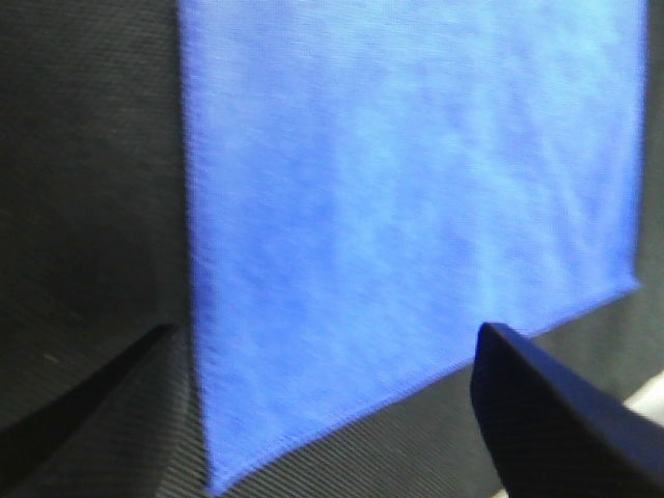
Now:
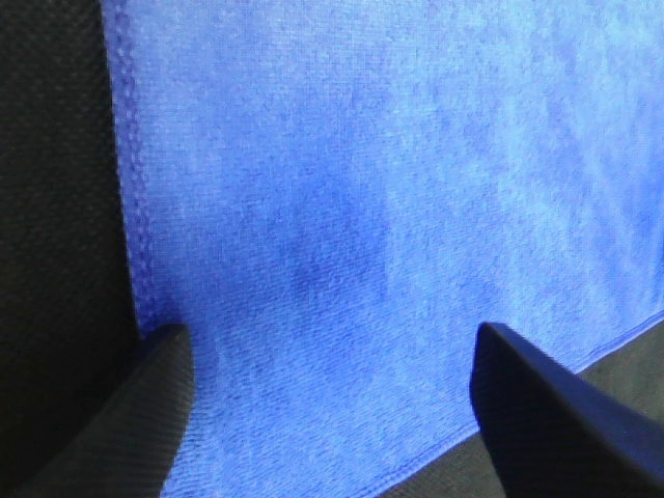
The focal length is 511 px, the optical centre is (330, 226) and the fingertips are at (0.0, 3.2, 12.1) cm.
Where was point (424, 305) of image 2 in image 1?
[412, 250]
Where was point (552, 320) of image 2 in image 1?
[516, 280]
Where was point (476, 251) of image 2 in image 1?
[455, 210]
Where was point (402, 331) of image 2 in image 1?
[394, 269]
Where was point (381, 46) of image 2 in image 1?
[377, 29]
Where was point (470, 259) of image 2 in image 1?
[449, 216]
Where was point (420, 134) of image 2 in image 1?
[409, 105]
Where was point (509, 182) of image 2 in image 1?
[480, 155]
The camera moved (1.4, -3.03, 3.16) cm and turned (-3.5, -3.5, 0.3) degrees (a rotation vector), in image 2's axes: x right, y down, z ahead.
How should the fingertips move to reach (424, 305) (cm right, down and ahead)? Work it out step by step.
Match in image 1: (412, 250)
Lens distortion: small
Without the rotation = (412, 250) rotated by (3.5, 3.5, -0.3) degrees = (444, 218)
Disparity in y = 218 - 305 = -87 px
Pixels from centre = 218 - 226 = -8 px
Depth = (focal length × move down - pixels from centre × move ahead) / disparity = (511 × (-3.03) - (-8) × 3.16) / (-87) = (-1548.33 - (-25.28)) / (-87) = -1523.05 / (-87) = 17.5 cm
Right of the camera = (x - centre x) × depth / focal length = (424 - 330) × 17.5 / 511 = 3.2 cm
Down from the camera = (y - centre y) × depth / focal length = (305 - 226) × 17.5 / 511 = 2.7 cm
Offset = (right, down, depth) - fingertips = (3.2, 2.7, 17.5) - (0.0, 3.2, 12.1) = (3.2, -0.5, 5.4) cm
Between the fingers? no
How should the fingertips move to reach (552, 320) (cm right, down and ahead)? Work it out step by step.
Match in image 1: (516, 280)
Lens distortion: small
Without the rotation = (516, 280) rotated by (3.5, 3.5, -0.3) degrees = (551, 248)
Disparity in y = 248 - 320 = -72 px
Pixels from centre = 248 - 226 = 22 px
Depth = (focal length × move down - pixels from centre × move ahead) / disparity = (511 × (-3.03) - 22 × 3.16) / (-72) = (-1548.33 - 69.52) / (-72) = -1617.85 / (-72) = 22.5 cm
Right of the camera = (x - centre x) × depth / focal length = (552 - 330) × 22.5 / 511 = 9.8 cm
Down from the camera = (y - centre y) × depth / focal length = (320 - 226) × 22.5 / 511 = 4.1 cm
Offset = (right, down, depth) - fingertips = (9.8, 4.1, 22.5) - (0.0, 3.2, 12.1) = (9.8, 0.9, 10.4) cm
Between the fingers? no
